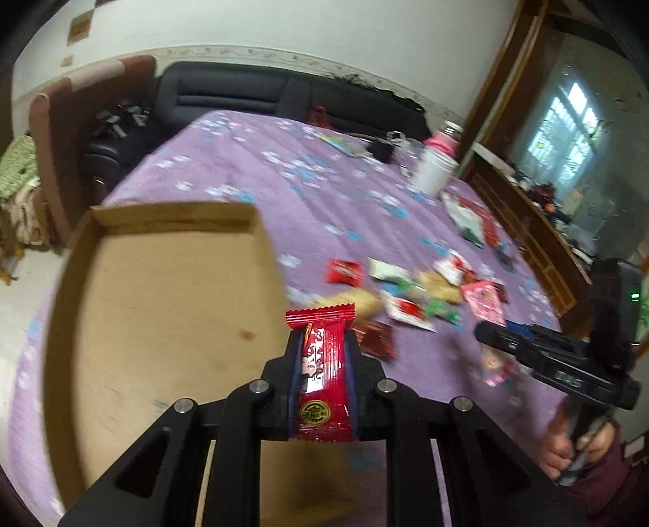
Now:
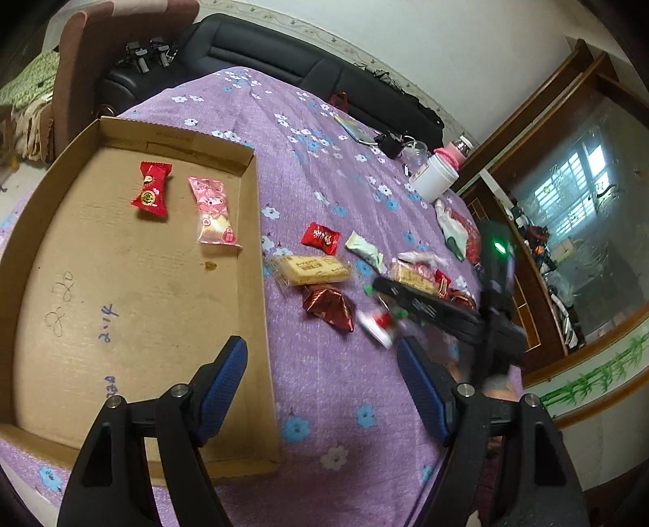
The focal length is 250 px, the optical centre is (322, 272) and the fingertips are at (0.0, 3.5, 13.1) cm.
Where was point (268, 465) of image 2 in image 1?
[345, 504]
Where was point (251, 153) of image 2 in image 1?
[252, 207]
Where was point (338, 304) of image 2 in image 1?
[377, 337]
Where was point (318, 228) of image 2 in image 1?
[338, 263]
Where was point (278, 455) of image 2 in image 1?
[352, 491]
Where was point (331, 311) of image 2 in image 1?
[373, 344]
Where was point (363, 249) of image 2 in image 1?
[389, 273]
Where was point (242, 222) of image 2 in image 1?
[263, 280]
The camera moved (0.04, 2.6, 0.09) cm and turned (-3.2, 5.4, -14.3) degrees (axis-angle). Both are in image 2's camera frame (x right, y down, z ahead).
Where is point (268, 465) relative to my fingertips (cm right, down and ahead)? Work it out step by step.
In image 1: (345, 504)
Lens distortion: too large to triangulate
Estimated depth ~ 11.6 cm
Right of the camera ~ -3.3 cm
Down from the camera ~ 11.8 cm
From the fingertips = (right, down, depth) - fingertips = (-3.3, 11.8, 11.6) - (0.0, 3.5, 13.1) = (-3.3, 8.3, -1.5) cm
Would closing now pinch that exact spot? no
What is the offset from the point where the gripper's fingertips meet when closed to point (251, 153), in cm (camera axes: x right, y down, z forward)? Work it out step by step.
In image 1: (252, 207)
Lens distortion: too large to triangulate
Estimated depth ~ 25.2 cm
Right of the camera ~ -8.1 cm
Down from the camera ~ -13.5 cm
From the fingertips = (right, down, depth) - fingertips = (-8.1, -13.5, 25.2) - (0.0, 3.5, 13.1) = (-8.1, -17.0, 12.1) cm
Would closing now pinch that exact spot? no
